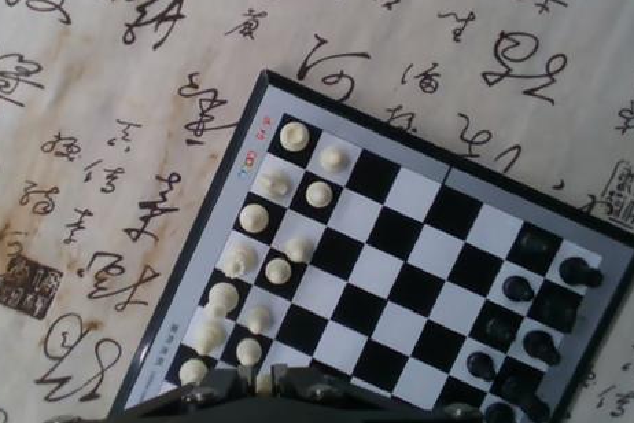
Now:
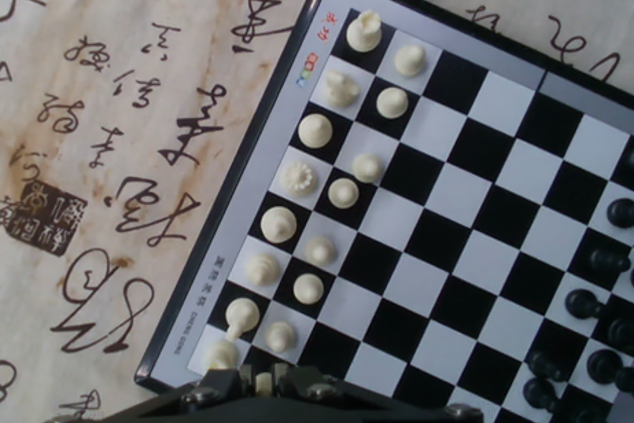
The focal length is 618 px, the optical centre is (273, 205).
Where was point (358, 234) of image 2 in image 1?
[292, 304]
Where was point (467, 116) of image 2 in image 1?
[383, 204]
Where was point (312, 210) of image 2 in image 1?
[252, 284]
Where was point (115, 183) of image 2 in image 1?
[87, 257]
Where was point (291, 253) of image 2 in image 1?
[235, 320]
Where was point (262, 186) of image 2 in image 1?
[210, 263]
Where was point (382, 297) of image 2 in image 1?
[312, 357]
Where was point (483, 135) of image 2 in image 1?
[397, 221]
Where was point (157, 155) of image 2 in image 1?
[122, 233]
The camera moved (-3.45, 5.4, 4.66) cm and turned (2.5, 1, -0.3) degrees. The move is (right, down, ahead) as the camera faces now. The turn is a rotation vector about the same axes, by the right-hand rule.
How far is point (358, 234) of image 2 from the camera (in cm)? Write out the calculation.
In image 1: (292, 304)
Lens distortion: small
With the camera's turn undone = (292, 304) rotated by (-2.5, -1, 0.3) degrees = (281, 332)
Parallax in y = 332 − 234 = 98 px
Pixels from centre = 332 − 205 = 127 px
Depth = (focal length × move down − pixels from centre × move ahead) ÷ parallax = (618 × 5.4 − 127 × 4.66) ÷ 98 = (3337.2 − 591.82) ÷ 98 = 2745.38 ÷ 98 = 28.0 cm
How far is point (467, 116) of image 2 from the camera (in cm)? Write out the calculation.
In image 1: (383, 204)
Lens distortion: small
With the camera's turn undone = (383, 204) rotated by (-2.5, -1, 0.3) degrees = (372, 231)
Parallax in y = 231 − 116 = 115 px
Pixels from centre = 231 − 205 = 26 px
Depth = (focal length × move down − pixels from centre × move ahead) ÷ parallax = (618 × 5.4 − 26 × 4.66) ÷ 115 = (3337.2 − 121.16) ÷ 115 = 3216.04 ÷ 115 = 28.0 cm
